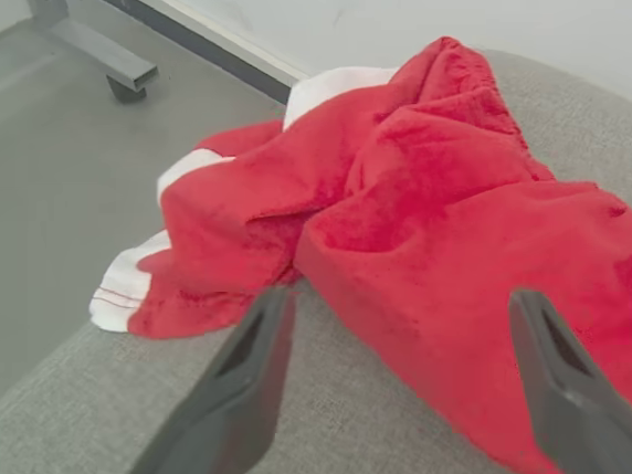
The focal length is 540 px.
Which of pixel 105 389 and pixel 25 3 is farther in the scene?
pixel 25 3

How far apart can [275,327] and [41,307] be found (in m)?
0.601

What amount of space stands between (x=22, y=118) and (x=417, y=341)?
812 mm

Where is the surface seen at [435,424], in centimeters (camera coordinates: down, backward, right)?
(6.8, -19.0, 4.3)

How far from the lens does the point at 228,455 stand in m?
0.076

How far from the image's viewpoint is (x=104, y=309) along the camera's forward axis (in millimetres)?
242

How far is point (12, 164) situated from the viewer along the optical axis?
755mm

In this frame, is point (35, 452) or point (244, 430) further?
point (35, 452)

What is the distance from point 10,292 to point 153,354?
19.37 inches

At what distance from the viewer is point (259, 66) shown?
79.7 centimetres

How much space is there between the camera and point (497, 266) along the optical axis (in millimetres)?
170

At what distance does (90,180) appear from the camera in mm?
738

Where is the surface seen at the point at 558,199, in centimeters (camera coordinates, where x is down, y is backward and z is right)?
(-1.4, -18.9, 8.9)

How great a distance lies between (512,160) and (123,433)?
0.571 ft

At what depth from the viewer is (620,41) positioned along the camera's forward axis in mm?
446

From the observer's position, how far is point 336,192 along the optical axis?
190 mm

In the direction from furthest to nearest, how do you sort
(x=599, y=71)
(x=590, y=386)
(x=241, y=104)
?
1. (x=241, y=104)
2. (x=599, y=71)
3. (x=590, y=386)
